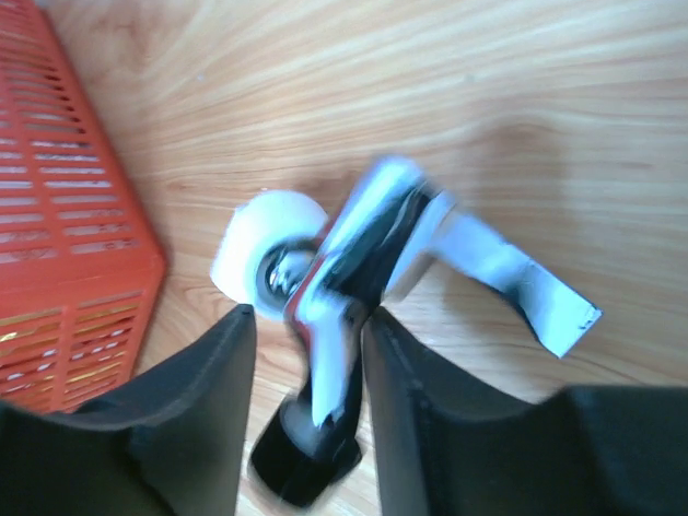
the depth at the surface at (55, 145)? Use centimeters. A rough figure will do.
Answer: 31 cm
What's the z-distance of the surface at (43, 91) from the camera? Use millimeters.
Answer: 347 mm
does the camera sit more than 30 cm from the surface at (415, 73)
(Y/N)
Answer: N
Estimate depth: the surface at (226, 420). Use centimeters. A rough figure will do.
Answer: 9 cm
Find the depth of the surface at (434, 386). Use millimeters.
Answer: 82 mm
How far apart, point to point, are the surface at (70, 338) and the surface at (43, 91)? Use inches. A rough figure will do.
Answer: 8 in
